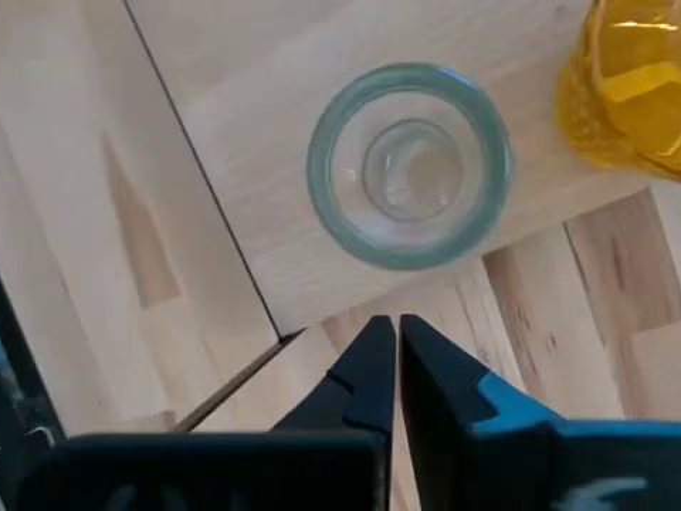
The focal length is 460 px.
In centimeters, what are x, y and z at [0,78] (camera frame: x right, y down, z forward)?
(-22.3, -11.6, 30.4)

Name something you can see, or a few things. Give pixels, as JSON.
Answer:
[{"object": "clear vase", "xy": [409, 165]}]

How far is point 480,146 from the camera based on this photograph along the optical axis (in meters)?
0.195

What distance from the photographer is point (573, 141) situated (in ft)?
0.603

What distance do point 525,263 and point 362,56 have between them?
0.439ft

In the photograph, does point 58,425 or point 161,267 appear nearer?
point 161,267

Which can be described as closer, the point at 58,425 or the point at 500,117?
the point at 500,117

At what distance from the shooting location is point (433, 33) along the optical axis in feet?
0.640

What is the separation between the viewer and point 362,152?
208 mm

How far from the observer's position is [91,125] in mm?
293

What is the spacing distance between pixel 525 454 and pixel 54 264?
34.5 cm

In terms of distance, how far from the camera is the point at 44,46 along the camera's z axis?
0.293m

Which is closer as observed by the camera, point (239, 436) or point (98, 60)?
point (239, 436)

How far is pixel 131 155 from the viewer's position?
28.9 cm

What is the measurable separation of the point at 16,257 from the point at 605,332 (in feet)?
1.233

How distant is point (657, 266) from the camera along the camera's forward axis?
8.94 inches

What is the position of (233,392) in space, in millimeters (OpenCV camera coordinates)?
(-68, 87, 296)

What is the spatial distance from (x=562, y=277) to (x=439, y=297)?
6.5 centimetres
